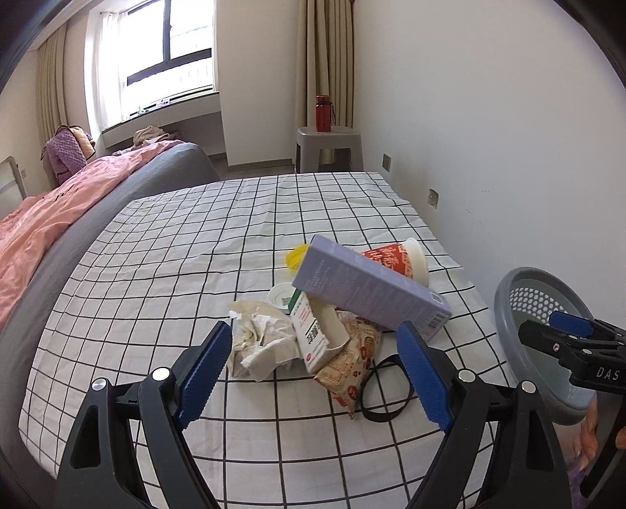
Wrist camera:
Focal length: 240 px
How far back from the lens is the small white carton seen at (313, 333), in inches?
7.3
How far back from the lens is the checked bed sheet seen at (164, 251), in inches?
13.8
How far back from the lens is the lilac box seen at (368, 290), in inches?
7.8
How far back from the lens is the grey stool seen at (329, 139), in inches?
37.7
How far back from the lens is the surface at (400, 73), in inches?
33.4
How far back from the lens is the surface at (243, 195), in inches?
19.7
